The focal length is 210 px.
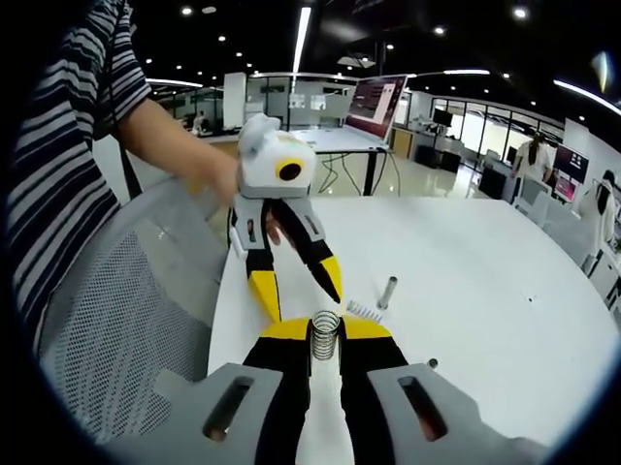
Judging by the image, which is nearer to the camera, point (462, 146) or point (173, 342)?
point (173, 342)

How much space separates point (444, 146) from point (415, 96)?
6.437 ft

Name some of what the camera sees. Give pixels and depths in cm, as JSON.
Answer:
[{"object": "thin coiled steel spring", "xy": [324, 333], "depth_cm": 11.0}]

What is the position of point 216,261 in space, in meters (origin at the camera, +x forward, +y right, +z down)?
(0.327, -0.178, 0.056)

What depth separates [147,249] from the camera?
0.20m

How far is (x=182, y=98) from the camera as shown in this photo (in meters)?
3.95

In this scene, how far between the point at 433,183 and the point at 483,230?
336.8 cm

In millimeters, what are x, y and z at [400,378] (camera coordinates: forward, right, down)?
(49, 26, 48)

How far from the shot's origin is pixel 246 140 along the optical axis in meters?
0.18

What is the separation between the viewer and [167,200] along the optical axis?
247 millimetres

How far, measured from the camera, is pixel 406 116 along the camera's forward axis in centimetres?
501.2

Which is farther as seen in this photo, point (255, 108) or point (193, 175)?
point (255, 108)

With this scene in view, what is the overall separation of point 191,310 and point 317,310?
181 mm

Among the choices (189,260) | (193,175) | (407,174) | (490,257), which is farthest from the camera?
(407,174)

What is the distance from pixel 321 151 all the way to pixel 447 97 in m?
6.47

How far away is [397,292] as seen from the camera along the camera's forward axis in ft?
0.99

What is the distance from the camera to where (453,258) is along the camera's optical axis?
1.230 ft

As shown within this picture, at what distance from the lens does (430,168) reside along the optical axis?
13.834 ft
